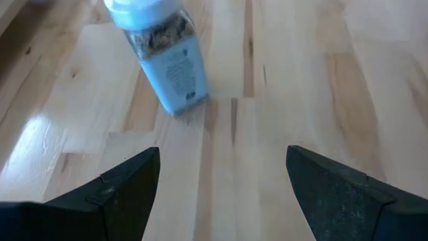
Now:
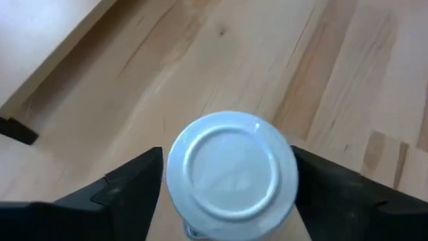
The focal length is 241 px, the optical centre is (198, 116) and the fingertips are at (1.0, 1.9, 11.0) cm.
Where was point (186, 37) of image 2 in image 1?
[44, 90]
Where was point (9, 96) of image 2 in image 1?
out of view
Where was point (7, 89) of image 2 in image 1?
out of view
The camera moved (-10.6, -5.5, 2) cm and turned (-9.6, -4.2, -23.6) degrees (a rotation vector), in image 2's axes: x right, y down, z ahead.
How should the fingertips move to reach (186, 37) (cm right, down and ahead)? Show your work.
Same point in image 1: (44, 90)
Lens distortion: small
Without the rotation = (44, 90) rotated by (9.6, 4.2, 23.6) degrees = (91, -7)
Parallax in x = 91 - 186 = -95 px
Pixels from centre = 91 - 198 = -107 px
Depth = (focal length * move right - pixels from centre * move ahead) / parallax = (241 * (-10.6) - (-107) * 2) / (-95) = (-2554.6 - (-214)) / (-95) = -2340.6 / (-95) = 24.6 cm
Right of the camera = (x - centre x) * depth / focal length = (186 - 198) * 24.6 / 241 = -1.2 cm
Down from the camera = (y - centre y) * depth / focal length = (37 - 116) * 24.6 / 241 = -8.1 cm
Offset = (right, down, depth) - fingertips = (-1.2, -8.1, 24.6) - (1.0, 1.9, 11.0) = (-2.2, -10.0, 13.6) cm
Would closing now pinch that exact spot? no
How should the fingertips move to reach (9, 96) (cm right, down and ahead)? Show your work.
Same point in image 1: out of view, so can't triangulate
Estimated depth: about 17.1 cm
Right of the camera: about -13.6 cm
Down from the camera: about -1.5 cm
Offset = (right, down, depth) - fingertips = (-13.6, -1.5, 17.1) - (1.0, 1.9, 11.0) = (-14.6, -3.4, 6.1) cm
Would closing now pinch that exact spot? no
